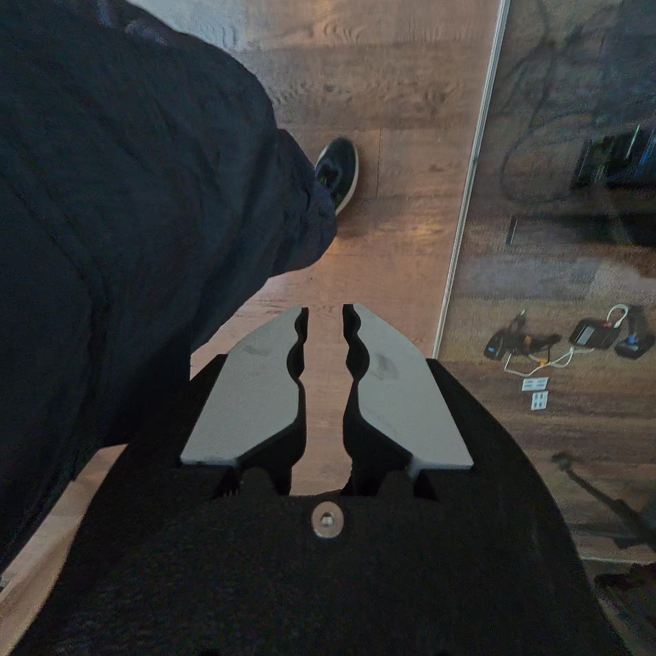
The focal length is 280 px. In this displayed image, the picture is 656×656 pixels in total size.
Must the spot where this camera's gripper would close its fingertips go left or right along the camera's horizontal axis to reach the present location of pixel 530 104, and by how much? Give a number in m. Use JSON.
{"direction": "right", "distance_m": 0.517}

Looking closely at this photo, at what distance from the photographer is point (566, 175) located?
76.4 centimetres

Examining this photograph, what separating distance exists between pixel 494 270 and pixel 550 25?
1.888 feet

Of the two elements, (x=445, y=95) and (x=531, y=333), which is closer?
(x=445, y=95)

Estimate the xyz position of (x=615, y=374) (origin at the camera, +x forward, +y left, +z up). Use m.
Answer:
(1.034, -1.082, -0.175)

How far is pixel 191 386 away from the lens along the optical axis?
0.265 ft

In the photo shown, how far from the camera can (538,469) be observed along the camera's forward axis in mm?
1292

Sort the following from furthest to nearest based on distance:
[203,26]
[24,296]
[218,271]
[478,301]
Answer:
[478,301]
[203,26]
[218,271]
[24,296]

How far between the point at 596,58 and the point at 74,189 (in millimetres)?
1097

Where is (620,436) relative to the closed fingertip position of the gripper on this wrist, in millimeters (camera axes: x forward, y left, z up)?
(1023, -1241, -470)

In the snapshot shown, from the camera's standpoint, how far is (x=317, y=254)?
42.1 cm

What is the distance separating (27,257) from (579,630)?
0.388 feet

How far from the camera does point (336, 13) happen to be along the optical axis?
64.7 cm

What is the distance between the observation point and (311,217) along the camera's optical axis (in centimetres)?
33.1

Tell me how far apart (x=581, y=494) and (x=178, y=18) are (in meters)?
2.34

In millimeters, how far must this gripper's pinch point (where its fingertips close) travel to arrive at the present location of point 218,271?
68

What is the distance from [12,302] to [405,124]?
2.980 ft

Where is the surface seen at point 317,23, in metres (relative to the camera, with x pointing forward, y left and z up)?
(0.658, 0.024, 0.727)

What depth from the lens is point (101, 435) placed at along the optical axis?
94 millimetres

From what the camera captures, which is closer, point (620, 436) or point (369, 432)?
point (369, 432)

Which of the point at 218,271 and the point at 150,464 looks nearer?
the point at 150,464

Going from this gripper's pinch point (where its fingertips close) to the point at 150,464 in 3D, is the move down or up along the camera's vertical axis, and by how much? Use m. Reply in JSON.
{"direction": "down", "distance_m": 0.040}

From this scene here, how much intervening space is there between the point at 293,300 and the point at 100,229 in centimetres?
91.4

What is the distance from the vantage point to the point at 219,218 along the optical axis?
140 millimetres

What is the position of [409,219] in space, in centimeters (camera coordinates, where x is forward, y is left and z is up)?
(83.9, -24.7, 33.2)

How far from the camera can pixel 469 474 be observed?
6.1cm

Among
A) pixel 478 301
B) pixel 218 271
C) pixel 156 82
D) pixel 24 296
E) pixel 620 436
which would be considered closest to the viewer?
pixel 24 296
